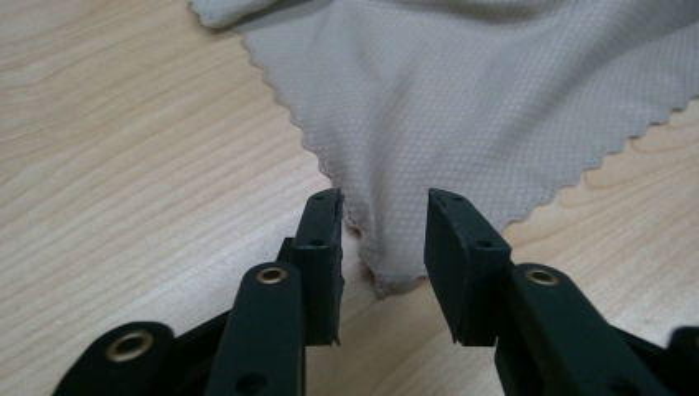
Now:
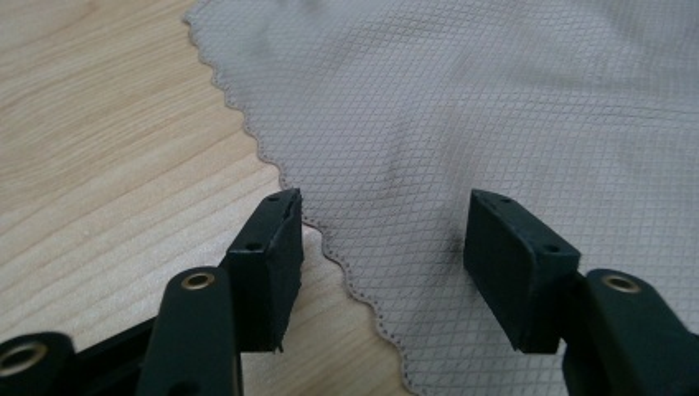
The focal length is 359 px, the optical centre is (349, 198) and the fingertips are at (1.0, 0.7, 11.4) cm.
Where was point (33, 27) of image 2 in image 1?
[64, 14]
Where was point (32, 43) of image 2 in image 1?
[64, 27]
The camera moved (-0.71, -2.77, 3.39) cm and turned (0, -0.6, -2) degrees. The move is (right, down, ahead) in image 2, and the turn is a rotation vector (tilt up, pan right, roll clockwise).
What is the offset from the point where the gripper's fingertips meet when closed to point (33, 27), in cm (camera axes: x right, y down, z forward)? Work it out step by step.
Same point in image 1: (64, 14)
Lens distortion: small
Without the rotation = (64, 14) rotated by (0, 0.6, 2) degrees = (77, 6)
Parallax in x = 77 − 33 = 44 px
Pixels from centre = 77 − 349 = -272 px
Depth = (focal length × move right − pixels from centre × move ahead) ÷ parallax = (359 × (-0.71) − (-272) × 3.39) ÷ 44 = (-254.89 − (-922.08)) ÷ 44 = 667.19 ÷ 44 = 15.2 cm
Right of the camera = (x − centre x) × depth ÷ focal length = (33 − 349) × 15.2 ÷ 359 = -13.4 cm
Down from the camera = (y − centre y) × depth ÷ focal length = (27 − 198) × 15.2 ÷ 359 = -7.2 cm
From the fingertips = (right, down, depth) − fingertips = (-13.4, -7.2, 15.2) − (1.0, 0.7, 11.4) = (-14.4, -7.9, 3.8) cm
If I closed now, would that point be between the fingertips? no
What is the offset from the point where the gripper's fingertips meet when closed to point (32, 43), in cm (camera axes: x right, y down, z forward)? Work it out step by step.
Same point in image 1: (64, 27)
Lens distortion: small
Without the rotation = (64, 27) rotated by (0, 0.6, 2) degrees = (76, 19)
Parallax in x = 76 − 32 = 44 px
Pixels from centre = 76 − 349 = -273 px
Depth = (focal length × move right − pixels from centre × move ahead) ÷ parallax = (359 × (-0.71) − (-273) × 3.39) ÷ 44 = (-254.89 − (-925.47)) ÷ 44 = 670.58 ÷ 44 = 15.2 cm
Right of the camera ≈ -13.6 cm
Down from the camera ≈ -6.6 cm
From the fingertips = (right, down, depth) − fingertips = (-13.6, -6.6, 15.2) − (1.0, 0.7, 11.4) = (-14.6, -7.3, 3.8) cm
If I closed now, would that point be between the fingertips? no
